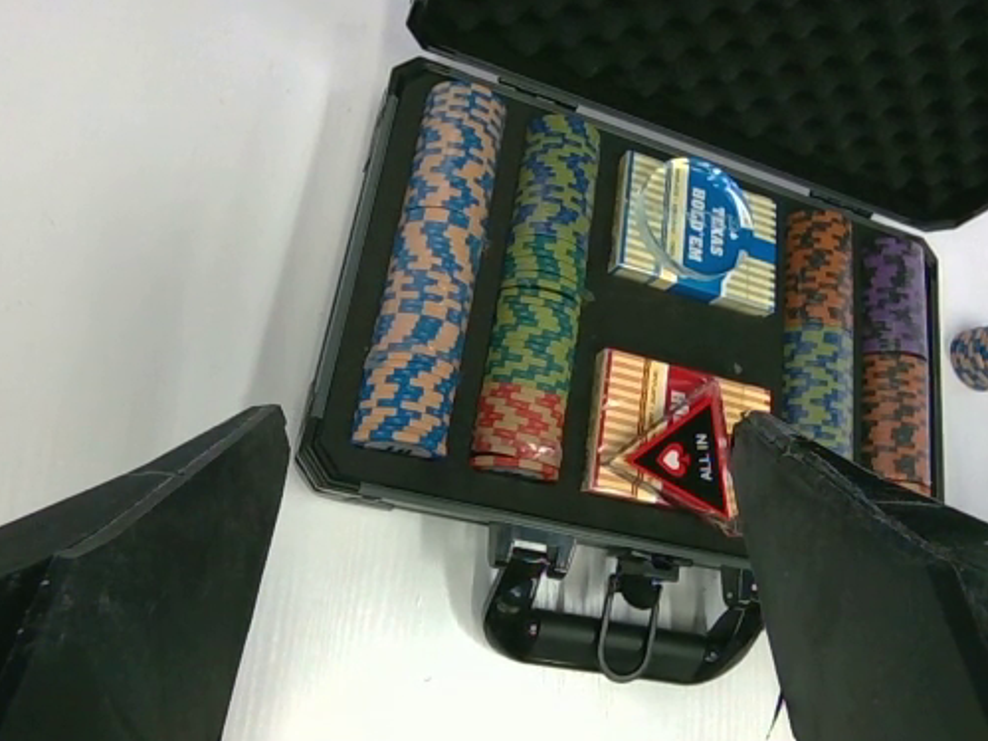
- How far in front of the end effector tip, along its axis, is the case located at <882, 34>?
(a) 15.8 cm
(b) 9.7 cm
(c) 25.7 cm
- c
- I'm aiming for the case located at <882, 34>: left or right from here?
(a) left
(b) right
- b
